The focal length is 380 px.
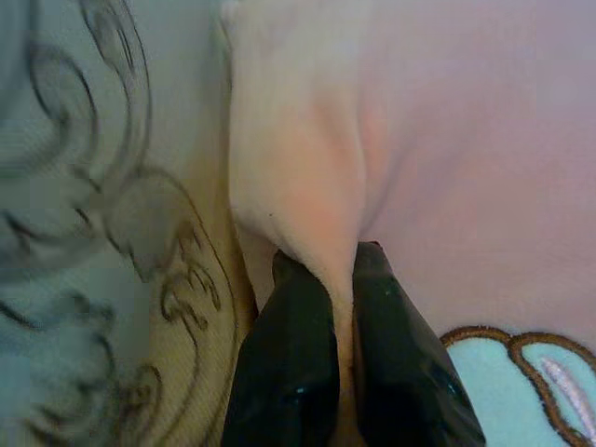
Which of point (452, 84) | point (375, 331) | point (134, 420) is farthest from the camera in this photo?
point (452, 84)

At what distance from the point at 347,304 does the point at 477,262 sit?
0.154 feet

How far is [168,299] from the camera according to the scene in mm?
101

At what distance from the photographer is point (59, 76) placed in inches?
3.19

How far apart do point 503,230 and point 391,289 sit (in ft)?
0.16

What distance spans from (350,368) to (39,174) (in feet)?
0.24

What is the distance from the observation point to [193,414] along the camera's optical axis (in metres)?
0.10

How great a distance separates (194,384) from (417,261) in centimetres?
6.8

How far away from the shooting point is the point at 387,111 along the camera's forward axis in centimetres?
10.3

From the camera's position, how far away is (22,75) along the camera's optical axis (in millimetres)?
74

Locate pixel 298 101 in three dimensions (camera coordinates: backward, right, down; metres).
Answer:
(-0.102, -0.001, -0.033)

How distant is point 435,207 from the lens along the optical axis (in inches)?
4.08

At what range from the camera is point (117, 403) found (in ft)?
0.28

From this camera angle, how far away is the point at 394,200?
102 millimetres

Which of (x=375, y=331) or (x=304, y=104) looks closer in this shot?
(x=375, y=331)

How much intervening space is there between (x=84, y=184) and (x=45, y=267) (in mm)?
20

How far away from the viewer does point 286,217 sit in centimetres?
8.5

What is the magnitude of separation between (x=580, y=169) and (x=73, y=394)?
13.7 centimetres

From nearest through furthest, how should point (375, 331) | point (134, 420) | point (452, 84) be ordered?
point (375, 331)
point (134, 420)
point (452, 84)

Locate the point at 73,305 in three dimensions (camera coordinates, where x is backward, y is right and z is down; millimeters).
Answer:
(-79, -48, 17)

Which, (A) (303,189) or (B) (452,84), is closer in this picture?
(A) (303,189)

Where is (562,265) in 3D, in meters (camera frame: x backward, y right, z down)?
(-0.099, 0.068, 0.010)
